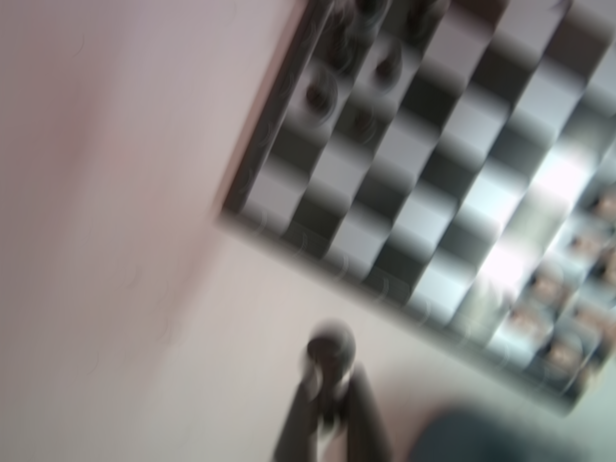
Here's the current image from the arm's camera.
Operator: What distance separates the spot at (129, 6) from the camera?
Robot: 20.5 cm
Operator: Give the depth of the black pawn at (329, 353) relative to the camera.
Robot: 9.9 cm
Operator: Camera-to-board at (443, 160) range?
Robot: 17.7 cm
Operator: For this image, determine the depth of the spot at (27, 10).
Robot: 21.5 cm
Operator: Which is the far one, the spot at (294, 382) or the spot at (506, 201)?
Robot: the spot at (294, 382)
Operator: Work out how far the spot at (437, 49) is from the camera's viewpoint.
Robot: 17.0 cm
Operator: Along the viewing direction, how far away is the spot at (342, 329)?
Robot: 21.5 cm
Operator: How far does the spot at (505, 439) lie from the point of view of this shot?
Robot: 17.6 cm
